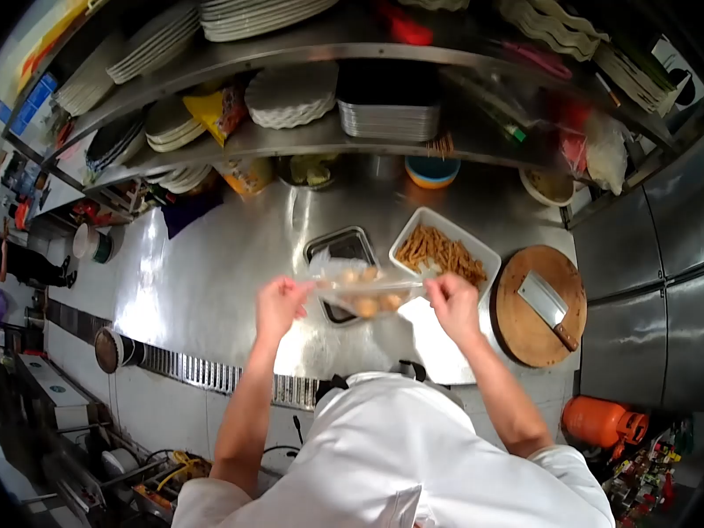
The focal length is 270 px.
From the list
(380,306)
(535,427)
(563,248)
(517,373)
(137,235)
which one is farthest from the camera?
(137,235)

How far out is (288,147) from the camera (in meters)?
0.540

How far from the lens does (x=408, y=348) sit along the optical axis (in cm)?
70.9

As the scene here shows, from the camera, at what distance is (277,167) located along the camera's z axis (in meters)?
0.827

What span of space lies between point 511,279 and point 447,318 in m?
0.402

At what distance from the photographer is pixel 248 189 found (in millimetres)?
866

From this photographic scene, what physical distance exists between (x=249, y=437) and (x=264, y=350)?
153 mm

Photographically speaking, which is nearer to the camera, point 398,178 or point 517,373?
point 517,373

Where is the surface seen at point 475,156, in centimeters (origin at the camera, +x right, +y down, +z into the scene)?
(26.2, -22.8, 50.2)

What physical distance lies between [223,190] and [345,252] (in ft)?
1.674

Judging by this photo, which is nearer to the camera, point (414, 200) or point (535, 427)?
point (535, 427)

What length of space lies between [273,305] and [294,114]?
1.208ft

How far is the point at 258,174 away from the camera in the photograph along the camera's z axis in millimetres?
802

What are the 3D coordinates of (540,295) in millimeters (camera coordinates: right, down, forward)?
(554, 92, 656)

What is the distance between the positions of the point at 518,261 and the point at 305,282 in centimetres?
61.3

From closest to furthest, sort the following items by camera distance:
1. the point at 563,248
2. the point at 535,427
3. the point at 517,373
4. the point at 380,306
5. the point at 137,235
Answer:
1. the point at 535,427
2. the point at 380,306
3. the point at 517,373
4. the point at 563,248
5. the point at 137,235

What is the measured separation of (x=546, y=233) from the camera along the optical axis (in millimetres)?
755

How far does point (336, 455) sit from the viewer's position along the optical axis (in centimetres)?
25.8

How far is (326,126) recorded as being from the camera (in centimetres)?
51.9

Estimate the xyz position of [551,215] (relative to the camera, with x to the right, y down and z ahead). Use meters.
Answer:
(0.714, -0.175, 0.770)

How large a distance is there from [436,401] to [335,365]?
357mm

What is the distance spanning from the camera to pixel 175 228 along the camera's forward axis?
860mm

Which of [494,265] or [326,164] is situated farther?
[326,164]
